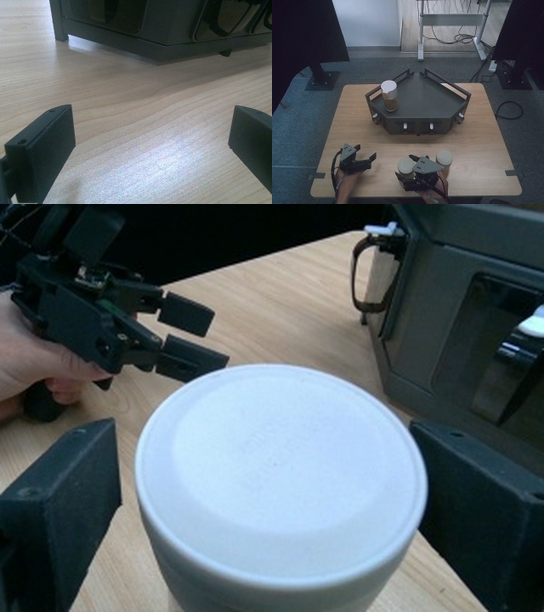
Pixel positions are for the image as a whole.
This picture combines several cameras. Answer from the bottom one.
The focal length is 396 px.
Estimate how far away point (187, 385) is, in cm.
7.4
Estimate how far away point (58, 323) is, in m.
0.194
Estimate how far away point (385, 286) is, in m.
0.259
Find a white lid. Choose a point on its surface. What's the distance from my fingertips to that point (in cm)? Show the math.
Where the fingertips would meet: pixel (256, 444), depth: about 11.2 cm
White lid: pixel (283, 466), depth: about 5.3 cm
Forward = object depth - fingertip depth = 5.3 - 11.2 = -5.9 cm
Right of the fingertips: about -0.1 cm
Down from the fingertips: about 0.0 cm
Distance = sqrt(forward^2 + right^2 + down^2) = sqrt((-5.9)^2 + (-0.1)^2 + 0.0^2) = 5.9 cm
